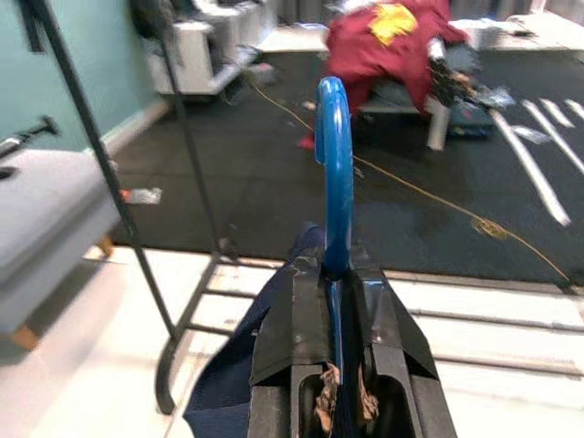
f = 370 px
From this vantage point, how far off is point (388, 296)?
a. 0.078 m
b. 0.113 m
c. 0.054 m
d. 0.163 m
a
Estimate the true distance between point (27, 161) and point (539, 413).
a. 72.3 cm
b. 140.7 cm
b
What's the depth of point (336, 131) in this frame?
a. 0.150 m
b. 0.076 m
b
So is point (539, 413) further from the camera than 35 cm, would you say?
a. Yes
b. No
a
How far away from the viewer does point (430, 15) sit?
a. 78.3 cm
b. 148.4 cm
b
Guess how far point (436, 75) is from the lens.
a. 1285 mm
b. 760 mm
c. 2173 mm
a
